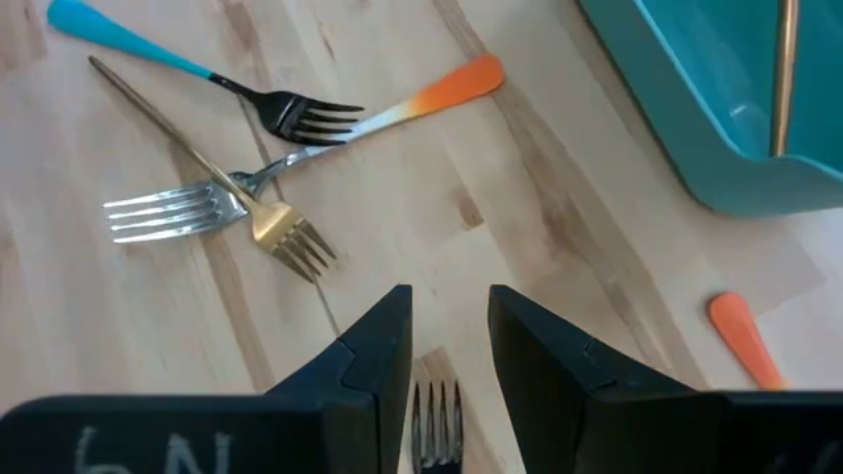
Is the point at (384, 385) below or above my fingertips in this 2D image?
In the 2D image, the point at (384, 385) is below the fingertips.
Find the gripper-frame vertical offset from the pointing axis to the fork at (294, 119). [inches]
The up/down move of the end effector in its own frame that lines it up with the fork at (294, 119) is 1.3 inches up.
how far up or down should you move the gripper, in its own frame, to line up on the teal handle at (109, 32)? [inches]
The TCP, moving up or down in the tool frame to center on the teal handle at (109, 32), needs to go 3.1 inches up.
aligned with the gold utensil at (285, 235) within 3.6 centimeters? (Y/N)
N
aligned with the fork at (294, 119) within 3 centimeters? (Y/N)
N
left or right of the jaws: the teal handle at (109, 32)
The side of the gripper that the teal handle at (109, 32) is on is the left.
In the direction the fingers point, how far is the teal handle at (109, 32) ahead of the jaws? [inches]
Moving straight along its axis, the tool tip reaches the level of the teal handle at (109, 32) after 6.6 inches.
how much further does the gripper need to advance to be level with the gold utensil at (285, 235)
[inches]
Ignoring sideways offset, the gold utensil at (285, 235) is ahead of the fingertips along the approach axis by 4.0 inches.
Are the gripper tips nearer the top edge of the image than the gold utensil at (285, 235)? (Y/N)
N.
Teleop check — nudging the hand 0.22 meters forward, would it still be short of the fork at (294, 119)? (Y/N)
N
